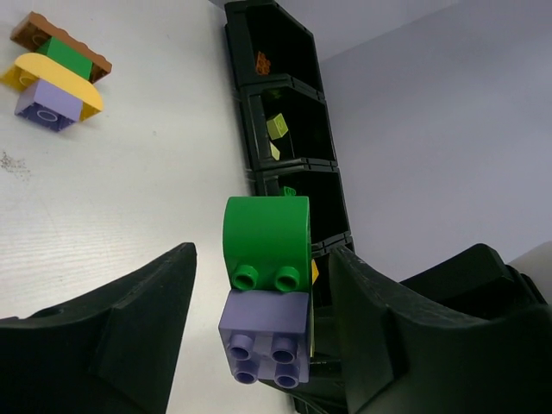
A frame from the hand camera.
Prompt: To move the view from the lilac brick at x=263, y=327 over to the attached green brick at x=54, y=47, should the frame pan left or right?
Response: left

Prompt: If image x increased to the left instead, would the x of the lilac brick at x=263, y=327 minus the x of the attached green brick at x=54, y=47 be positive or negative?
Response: negative

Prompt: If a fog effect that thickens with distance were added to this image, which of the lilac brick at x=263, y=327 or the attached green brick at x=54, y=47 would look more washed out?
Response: the attached green brick

